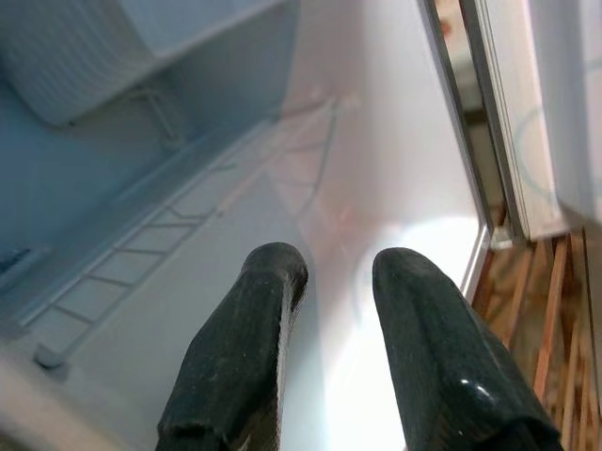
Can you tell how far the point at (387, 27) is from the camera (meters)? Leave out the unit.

0.331

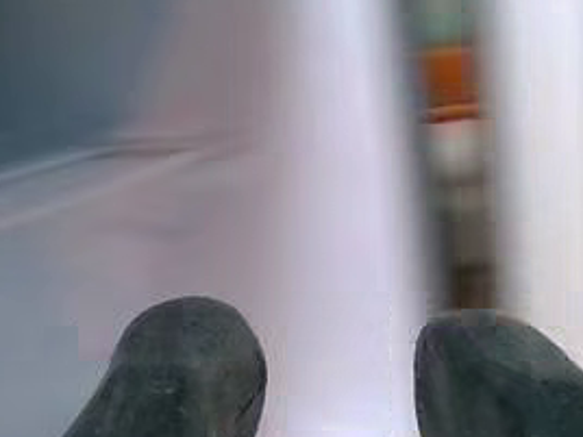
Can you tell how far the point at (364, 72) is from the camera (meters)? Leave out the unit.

0.377

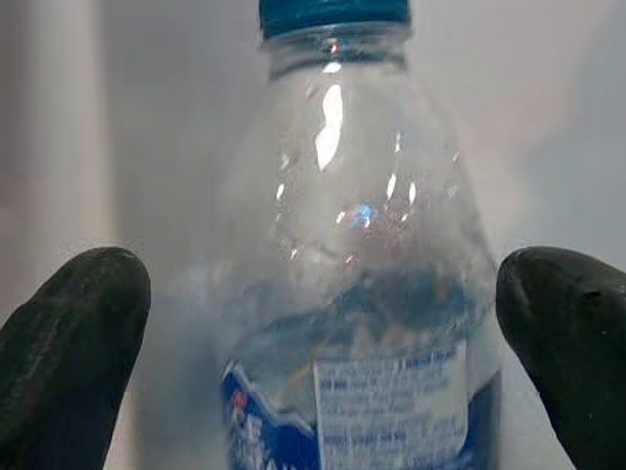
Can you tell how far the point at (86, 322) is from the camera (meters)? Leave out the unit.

0.069

